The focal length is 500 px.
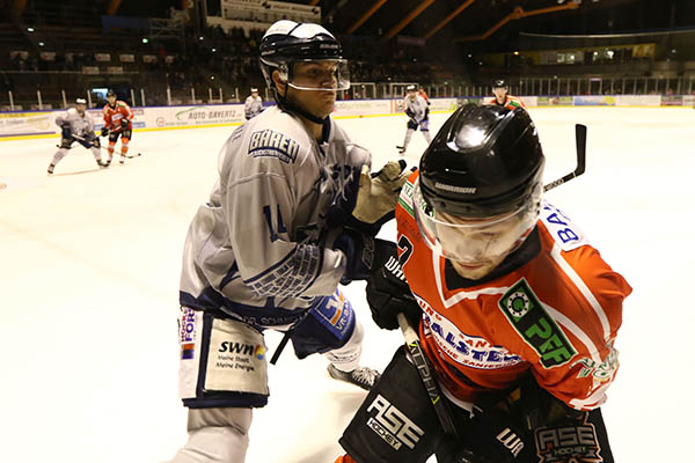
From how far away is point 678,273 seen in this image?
3.32m

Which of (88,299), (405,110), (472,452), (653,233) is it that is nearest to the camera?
(472,452)

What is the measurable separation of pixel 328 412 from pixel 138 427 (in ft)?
2.53

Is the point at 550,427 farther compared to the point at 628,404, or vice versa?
the point at 628,404

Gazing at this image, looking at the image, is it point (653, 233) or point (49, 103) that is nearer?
point (653, 233)

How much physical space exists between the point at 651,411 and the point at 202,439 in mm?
1785

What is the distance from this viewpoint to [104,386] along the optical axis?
2.28 meters

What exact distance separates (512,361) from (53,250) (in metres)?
4.20

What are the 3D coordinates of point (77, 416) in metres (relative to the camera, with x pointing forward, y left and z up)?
(2.08, 1.14, -0.78)

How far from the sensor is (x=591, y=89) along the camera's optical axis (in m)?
22.7

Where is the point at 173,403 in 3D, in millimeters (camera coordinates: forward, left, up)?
(2150, 757, -747)

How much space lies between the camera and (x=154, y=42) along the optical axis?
786 inches

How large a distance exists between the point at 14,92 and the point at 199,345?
14530mm

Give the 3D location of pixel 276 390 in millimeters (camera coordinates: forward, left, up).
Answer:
(2236, 322, -719)

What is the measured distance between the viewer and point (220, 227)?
1445 mm

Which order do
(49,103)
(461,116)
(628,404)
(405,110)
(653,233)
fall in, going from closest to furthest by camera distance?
(461,116) < (628,404) < (653,233) < (405,110) < (49,103)

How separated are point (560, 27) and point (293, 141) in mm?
35587

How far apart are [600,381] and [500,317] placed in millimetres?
234

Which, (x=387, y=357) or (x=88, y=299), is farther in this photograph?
(x=88, y=299)

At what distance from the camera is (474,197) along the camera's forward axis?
35.9 inches

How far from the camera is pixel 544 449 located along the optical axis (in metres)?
1.10

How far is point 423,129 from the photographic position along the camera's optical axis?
33.2ft

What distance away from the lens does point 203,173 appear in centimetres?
761
